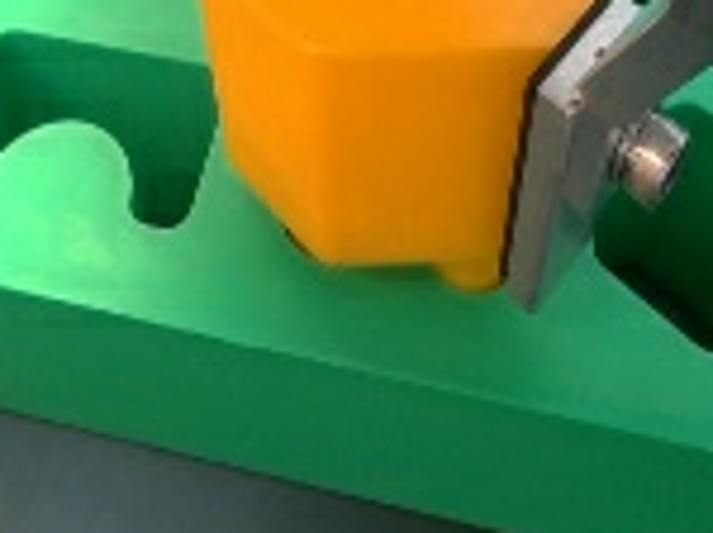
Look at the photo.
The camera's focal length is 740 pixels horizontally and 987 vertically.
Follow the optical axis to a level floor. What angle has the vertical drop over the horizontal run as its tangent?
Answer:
Approx. 54°
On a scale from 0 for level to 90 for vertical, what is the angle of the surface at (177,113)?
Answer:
Approx. 89°
